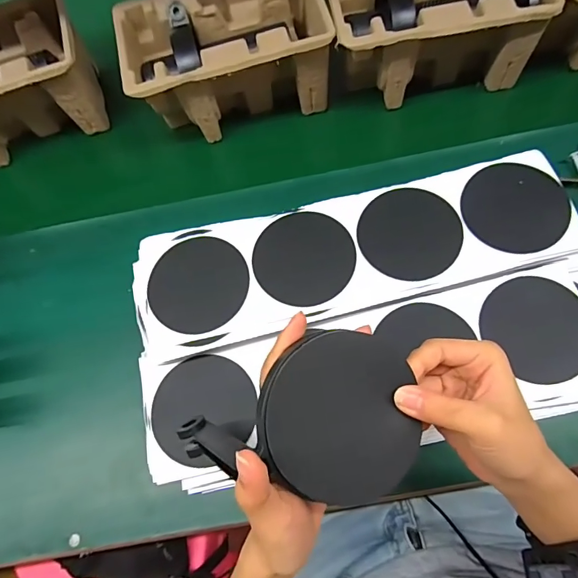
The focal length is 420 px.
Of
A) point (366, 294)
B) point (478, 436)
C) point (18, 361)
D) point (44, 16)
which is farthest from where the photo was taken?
point (44, 16)

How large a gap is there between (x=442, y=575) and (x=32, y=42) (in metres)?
0.72

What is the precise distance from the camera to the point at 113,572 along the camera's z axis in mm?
585

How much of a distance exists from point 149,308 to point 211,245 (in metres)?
0.08

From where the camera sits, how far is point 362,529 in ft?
1.51

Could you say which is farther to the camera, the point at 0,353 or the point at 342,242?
the point at 0,353

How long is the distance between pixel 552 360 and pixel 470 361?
0.456 feet

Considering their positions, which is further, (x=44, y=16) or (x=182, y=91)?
(x=44, y=16)

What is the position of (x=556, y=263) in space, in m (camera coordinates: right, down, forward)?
(0.250, -0.024, 0.384)

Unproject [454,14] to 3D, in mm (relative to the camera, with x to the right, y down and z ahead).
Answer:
(166, -274, 422)

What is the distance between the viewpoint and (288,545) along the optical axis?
9.09 inches

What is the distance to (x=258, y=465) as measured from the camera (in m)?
0.21

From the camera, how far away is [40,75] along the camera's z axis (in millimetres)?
477

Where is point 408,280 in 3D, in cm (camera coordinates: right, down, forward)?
(10.6, -0.7, 37.1)

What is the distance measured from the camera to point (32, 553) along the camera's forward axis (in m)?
0.40

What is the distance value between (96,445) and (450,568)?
1.181 feet

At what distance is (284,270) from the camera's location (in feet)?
1.29

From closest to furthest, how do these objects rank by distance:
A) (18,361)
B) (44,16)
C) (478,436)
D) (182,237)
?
(478,436), (182,237), (18,361), (44,16)

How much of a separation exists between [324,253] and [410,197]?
102 millimetres

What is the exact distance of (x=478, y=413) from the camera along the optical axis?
0.796ft

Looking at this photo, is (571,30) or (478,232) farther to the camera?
(571,30)

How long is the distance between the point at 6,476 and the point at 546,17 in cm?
70.1

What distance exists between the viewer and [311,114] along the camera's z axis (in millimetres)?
536
